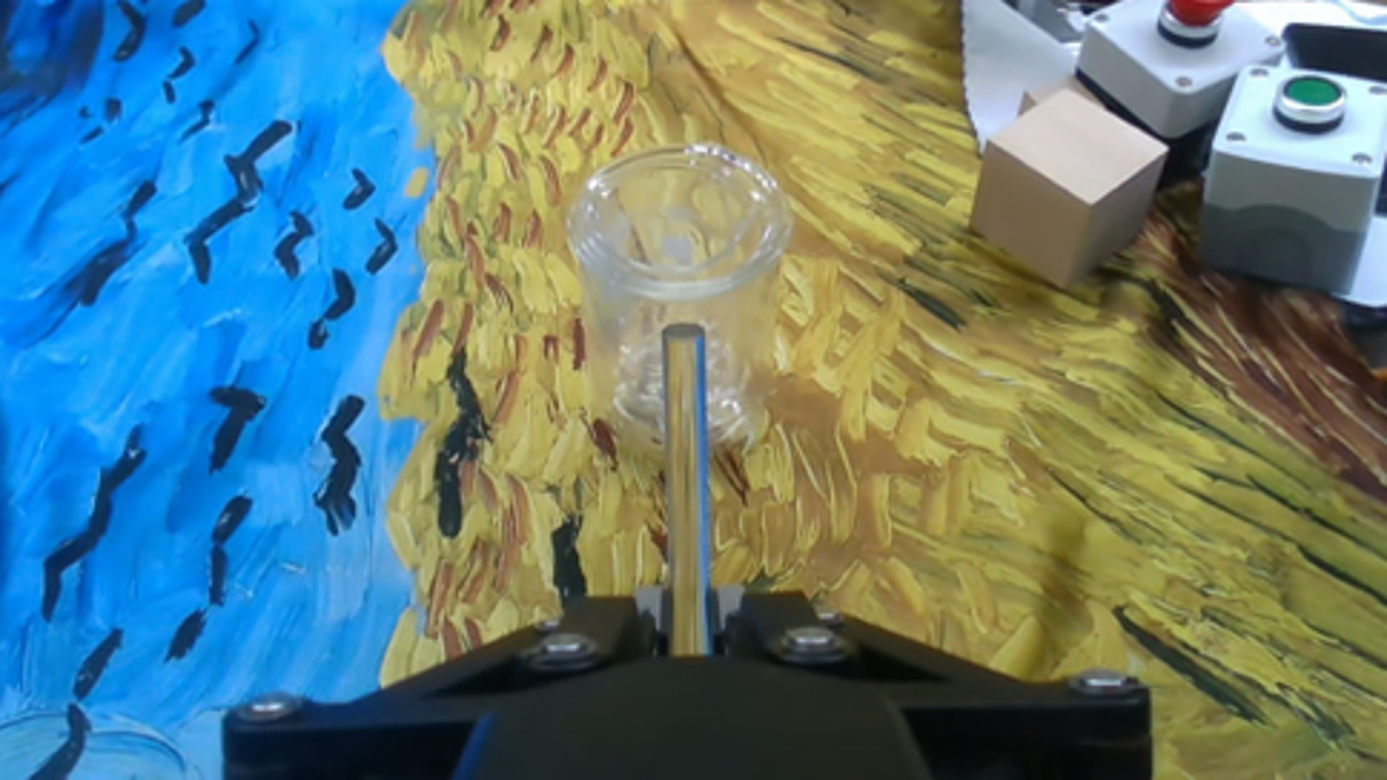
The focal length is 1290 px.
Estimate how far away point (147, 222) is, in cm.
63.1
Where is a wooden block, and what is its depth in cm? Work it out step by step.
Pixel: (1067, 182)
Edge pixels: (1019, 259), (1110, 113)
Apparent size = √((1110 − 1019)² + (259 − 113)²) = 172 px
Real size ≈ 7.9 cm
Distance from the camera = focal length × real size ÷ apparent size = 1290 × 7.9 ÷ 172 = 59.2 cm
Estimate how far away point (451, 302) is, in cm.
59.9
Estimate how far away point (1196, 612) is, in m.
0.497
